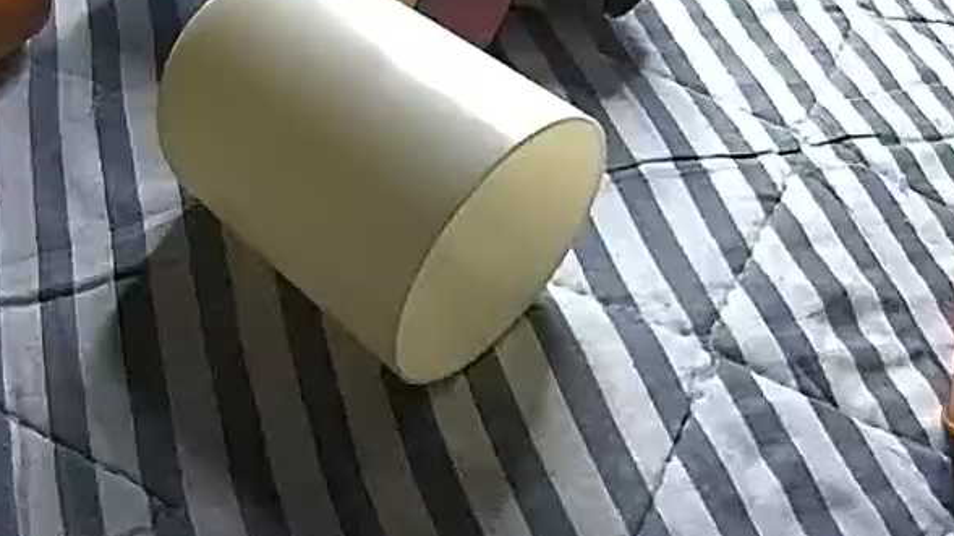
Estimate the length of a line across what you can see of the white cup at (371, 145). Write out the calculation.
Real size: about 7.0 cm
Edge pixels: (286, 277), (447, 31)
Apparent size = sqrt((447 - 286)^2 + (277 - 31)^2) = 294 px
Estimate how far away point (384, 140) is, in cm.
21.2
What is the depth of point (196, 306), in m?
0.257
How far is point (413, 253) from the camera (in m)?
0.208
